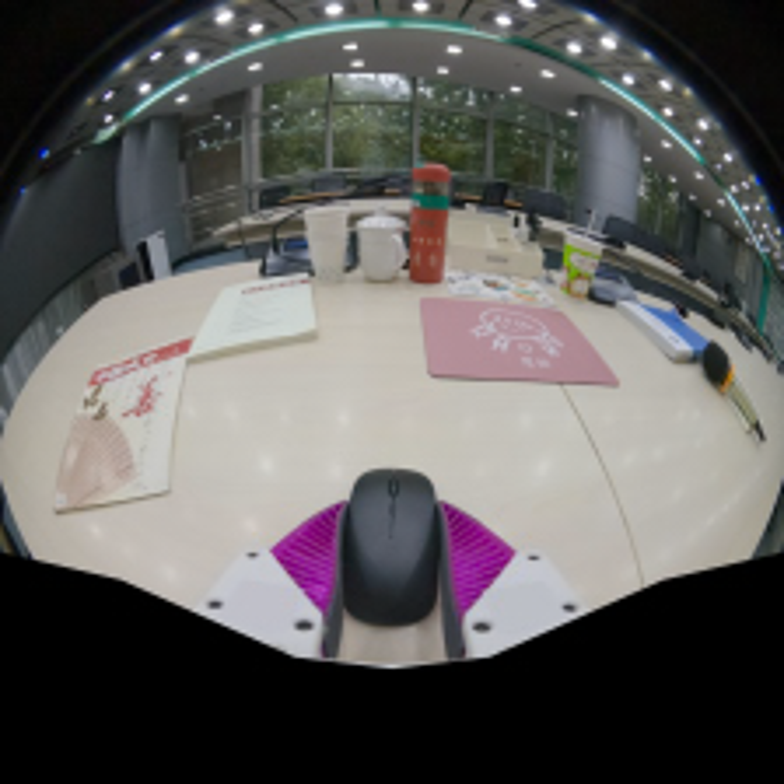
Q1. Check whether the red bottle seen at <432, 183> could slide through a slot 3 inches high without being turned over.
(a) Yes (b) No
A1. b

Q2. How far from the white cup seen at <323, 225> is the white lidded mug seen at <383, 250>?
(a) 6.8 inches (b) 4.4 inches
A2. b

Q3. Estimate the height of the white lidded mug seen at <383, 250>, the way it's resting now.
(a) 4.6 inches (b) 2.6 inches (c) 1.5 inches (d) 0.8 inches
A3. a

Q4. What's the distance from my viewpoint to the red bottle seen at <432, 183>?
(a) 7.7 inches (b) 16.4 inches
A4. b

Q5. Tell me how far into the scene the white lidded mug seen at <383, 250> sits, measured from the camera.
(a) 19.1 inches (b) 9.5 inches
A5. a

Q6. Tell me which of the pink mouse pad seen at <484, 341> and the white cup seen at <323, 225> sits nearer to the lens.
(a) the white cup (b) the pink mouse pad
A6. b

